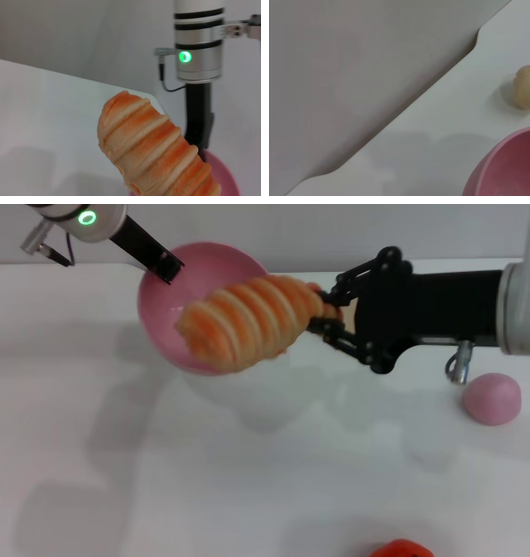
* **closer one (the spot at x=354, y=75, the spot at x=341, y=190):** The spot at x=354, y=75.
* **farther from lens, the spot at x=355, y=150 or the spot at x=399, y=184:** The spot at x=355, y=150.
* **farther of the spot at x=321, y=54 and the spot at x=429, y=128:** The spot at x=429, y=128.
* **distance between the spot at x=355, y=150 and the spot at x=399, y=184:** 10.7 centimeters.
* **camera depth of the spot at x=376, y=86:** 35.6 centimeters.
